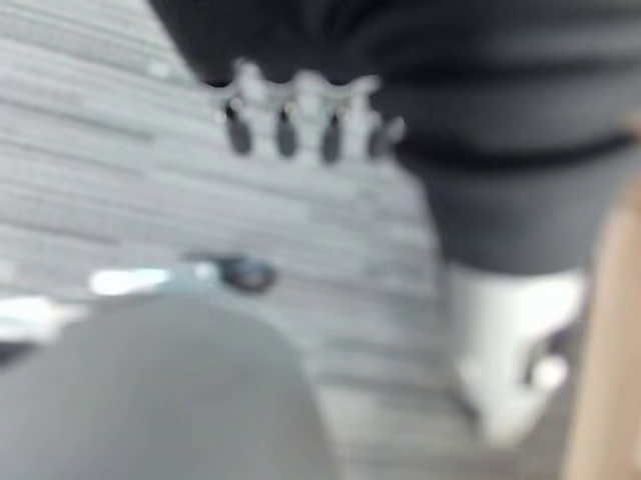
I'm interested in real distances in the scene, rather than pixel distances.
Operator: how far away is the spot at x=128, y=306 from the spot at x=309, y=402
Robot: Around 0.112 metres, point to point.
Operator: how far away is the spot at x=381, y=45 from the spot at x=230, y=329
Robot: Around 0.155 metres, point to point.
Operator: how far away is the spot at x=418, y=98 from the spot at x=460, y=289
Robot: Around 0.054 metres, point to point.
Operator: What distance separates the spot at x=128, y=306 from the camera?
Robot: 0.166 metres.
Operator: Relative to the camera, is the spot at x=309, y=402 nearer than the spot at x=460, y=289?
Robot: no
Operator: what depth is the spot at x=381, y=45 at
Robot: I'd say 0.067 metres.
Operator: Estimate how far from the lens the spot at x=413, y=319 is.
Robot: Looks like 0.588 metres.
